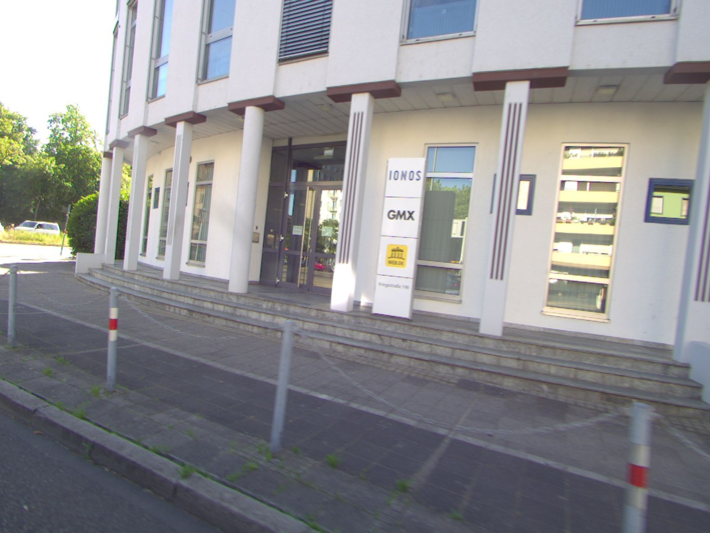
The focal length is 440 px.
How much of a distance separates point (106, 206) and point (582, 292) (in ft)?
48.7

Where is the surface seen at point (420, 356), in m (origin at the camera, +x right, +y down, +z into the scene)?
(0.90, 1.21, 6.12)

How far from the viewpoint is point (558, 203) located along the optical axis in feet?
24.3

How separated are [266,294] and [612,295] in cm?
617

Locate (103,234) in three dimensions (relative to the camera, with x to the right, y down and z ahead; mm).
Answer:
(-8885, -1086, 15032)

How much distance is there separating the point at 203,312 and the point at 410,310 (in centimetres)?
381

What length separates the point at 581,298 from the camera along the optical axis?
7403 mm

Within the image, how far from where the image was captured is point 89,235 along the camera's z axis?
17.2m

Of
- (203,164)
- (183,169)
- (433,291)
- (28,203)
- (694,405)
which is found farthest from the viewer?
(28,203)

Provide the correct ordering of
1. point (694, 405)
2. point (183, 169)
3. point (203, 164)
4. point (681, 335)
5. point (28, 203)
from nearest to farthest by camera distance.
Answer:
point (694, 405)
point (681, 335)
point (183, 169)
point (203, 164)
point (28, 203)

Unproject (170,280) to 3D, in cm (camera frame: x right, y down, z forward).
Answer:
(-422, 31, 977)

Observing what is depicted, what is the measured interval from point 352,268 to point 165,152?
932 centimetres

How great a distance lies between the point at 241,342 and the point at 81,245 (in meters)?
14.7

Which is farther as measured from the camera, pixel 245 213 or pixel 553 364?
pixel 245 213

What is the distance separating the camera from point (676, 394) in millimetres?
5326

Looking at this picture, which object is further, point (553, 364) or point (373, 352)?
point (373, 352)

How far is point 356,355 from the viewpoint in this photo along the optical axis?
6.26 meters

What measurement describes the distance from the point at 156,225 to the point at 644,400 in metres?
13.2

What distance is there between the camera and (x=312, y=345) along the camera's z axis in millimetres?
6604

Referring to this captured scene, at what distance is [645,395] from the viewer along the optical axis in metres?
5.24

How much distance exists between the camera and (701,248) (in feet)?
18.7

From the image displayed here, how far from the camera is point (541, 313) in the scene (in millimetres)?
7409
